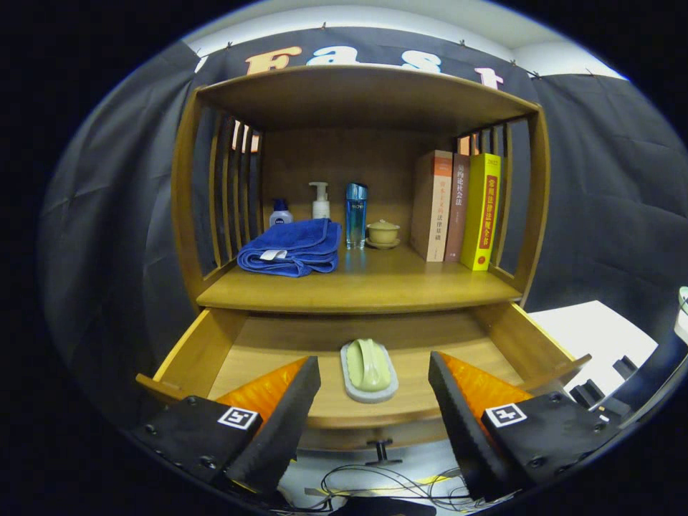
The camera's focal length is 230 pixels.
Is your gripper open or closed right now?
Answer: My gripper is open, with its two fingers spread apart.
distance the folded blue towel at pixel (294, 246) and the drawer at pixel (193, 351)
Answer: It's about 0.277 m.
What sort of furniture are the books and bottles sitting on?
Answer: A wooden shelf unit
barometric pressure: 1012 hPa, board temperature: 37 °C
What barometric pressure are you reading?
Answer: The barometric pressure reads 1012 hPa.
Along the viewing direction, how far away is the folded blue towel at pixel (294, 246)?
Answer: 0.434 m.
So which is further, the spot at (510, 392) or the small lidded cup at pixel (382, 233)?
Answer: The small lidded cup at pixel (382, 233).
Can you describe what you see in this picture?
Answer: A wooden shelf unit holds a blue towel, some bottles, a small lidded cup and three books, with a pale green object on a grey base in the open drawer below and my two gripper fingers in front.
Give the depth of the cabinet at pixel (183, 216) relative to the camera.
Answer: It's roughly 0.293 m from the lens.
